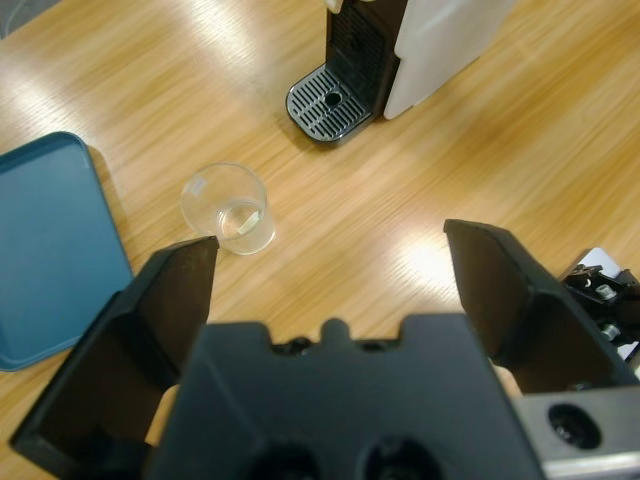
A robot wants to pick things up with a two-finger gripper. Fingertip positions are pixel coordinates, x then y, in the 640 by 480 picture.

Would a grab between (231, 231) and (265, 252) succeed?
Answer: Yes

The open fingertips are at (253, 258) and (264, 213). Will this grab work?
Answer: No

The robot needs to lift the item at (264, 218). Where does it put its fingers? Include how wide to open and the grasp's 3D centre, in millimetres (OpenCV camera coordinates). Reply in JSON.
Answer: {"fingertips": [[239, 224], [279, 247]], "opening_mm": 49, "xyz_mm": [-71, -24, 311]}

